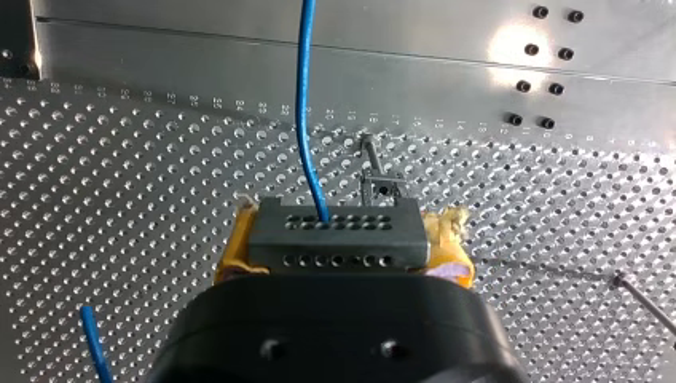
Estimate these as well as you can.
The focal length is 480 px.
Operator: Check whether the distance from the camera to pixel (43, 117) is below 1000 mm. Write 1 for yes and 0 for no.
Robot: 1
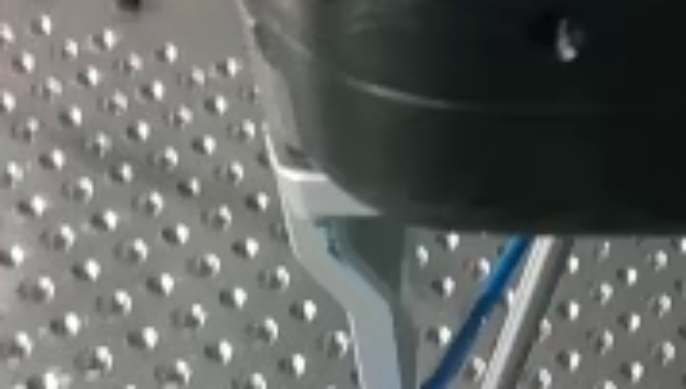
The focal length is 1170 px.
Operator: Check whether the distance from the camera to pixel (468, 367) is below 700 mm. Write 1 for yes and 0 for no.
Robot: 1
